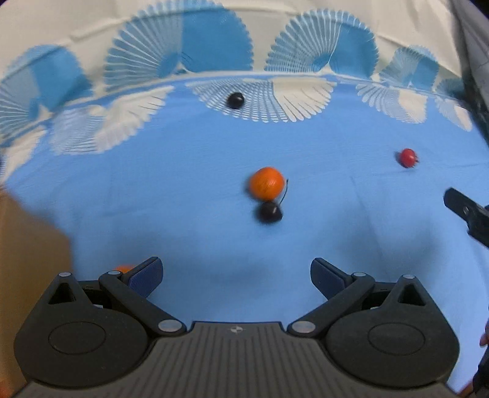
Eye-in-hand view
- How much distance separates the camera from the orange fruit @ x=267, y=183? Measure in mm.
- 237 millimeters
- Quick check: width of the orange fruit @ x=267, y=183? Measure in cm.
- 3.8 centimeters
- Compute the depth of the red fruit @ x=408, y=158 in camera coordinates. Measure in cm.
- 28.1 centimeters
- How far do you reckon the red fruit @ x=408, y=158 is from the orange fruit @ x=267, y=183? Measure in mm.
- 248 millimeters
